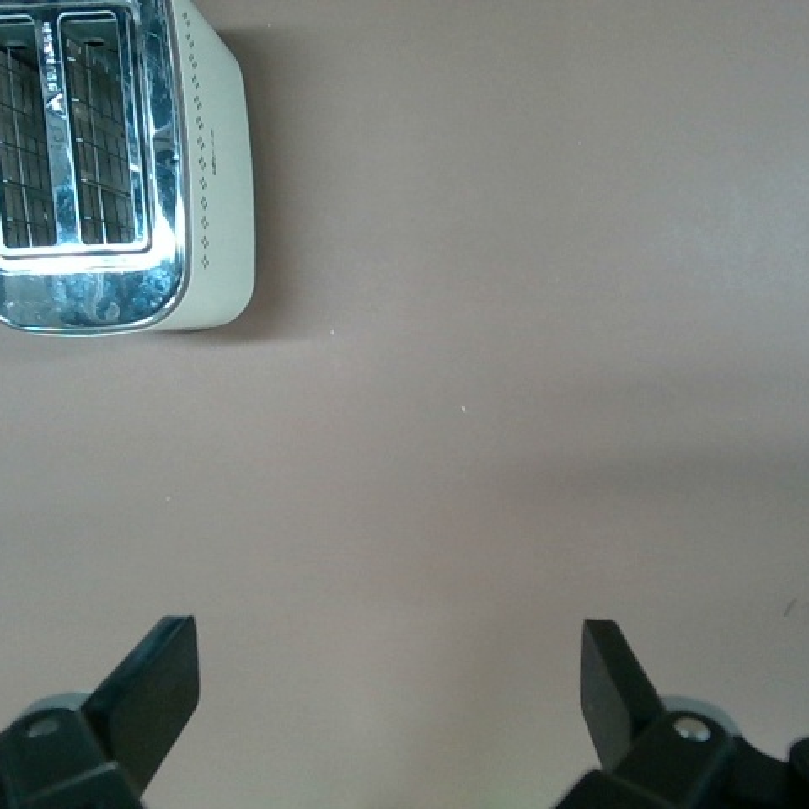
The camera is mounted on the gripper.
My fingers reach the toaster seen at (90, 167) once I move 215 mm left, 200 mm up and 282 mm forward.
